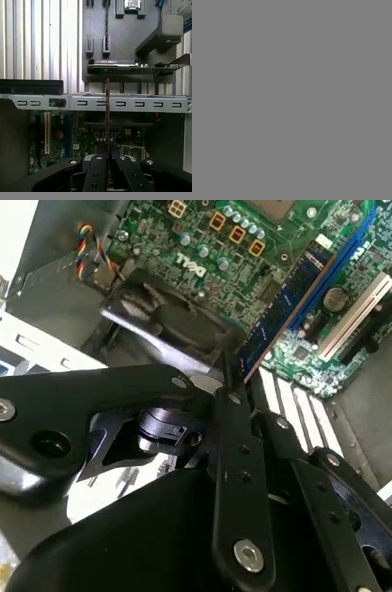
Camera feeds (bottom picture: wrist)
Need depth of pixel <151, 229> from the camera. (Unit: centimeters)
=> 29.4 cm.
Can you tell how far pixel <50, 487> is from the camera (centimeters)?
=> 6.8 cm.
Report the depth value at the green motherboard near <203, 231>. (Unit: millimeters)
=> 291 mm.
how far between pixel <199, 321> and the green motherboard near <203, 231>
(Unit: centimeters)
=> 9.1 cm.
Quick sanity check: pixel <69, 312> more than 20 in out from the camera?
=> No.
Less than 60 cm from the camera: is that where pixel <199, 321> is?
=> Yes.
